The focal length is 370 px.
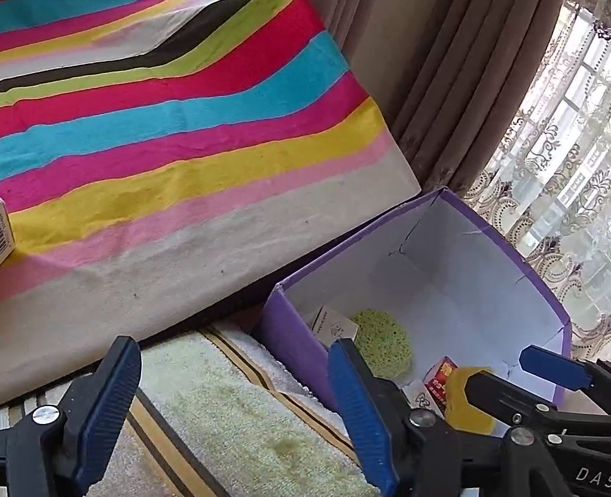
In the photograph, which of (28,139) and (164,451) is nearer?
(164,451)

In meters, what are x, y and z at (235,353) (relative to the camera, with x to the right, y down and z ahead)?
(-0.037, 0.058, 0.194)

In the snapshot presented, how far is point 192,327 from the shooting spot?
211 mm

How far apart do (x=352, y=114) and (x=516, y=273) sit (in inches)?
10.99

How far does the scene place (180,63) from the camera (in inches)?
16.88

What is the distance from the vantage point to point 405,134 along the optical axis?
1022mm

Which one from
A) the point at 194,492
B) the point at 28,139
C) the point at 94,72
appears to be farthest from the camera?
the point at 94,72

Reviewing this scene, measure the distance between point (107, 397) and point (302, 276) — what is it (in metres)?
0.177

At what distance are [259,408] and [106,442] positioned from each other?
0.088 meters

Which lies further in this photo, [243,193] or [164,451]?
[243,193]

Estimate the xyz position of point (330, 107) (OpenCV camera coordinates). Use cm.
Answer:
(3.5, -17.3, 43.4)

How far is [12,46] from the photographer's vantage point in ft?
1.150

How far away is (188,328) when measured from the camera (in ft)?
0.687

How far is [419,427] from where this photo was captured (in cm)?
7.6

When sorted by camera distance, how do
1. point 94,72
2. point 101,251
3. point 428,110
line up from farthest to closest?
point 428,110
point 94,72
point 101,251

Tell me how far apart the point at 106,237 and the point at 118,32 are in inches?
16.55

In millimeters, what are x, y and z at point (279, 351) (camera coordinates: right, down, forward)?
(-15, 66, 232)

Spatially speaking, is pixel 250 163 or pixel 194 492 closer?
pixel 194 492

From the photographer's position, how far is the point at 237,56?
1.431 ft

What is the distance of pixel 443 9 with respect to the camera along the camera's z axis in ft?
2.638

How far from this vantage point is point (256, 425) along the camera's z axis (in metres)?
0.140

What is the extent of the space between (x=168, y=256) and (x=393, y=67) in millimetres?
902

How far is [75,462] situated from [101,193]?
21.5 centimetres
